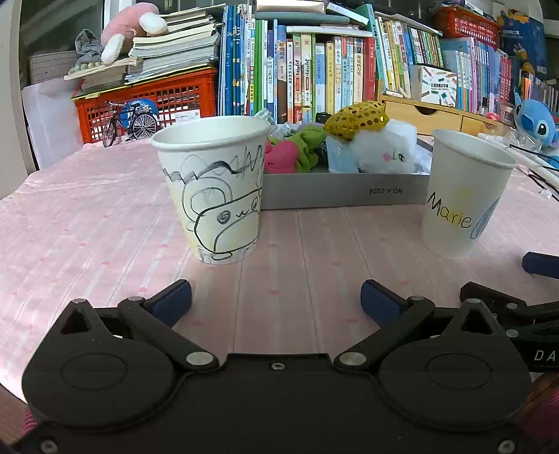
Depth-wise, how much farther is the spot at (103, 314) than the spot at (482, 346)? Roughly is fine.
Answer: Looks like 31 millimetres.
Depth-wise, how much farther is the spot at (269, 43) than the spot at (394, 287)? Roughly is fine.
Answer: Looks like 326 millimetres.
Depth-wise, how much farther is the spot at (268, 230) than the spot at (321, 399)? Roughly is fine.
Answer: Looks like 166 millimetres.
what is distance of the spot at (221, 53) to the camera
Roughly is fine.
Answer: Looks like 468 millimetres.
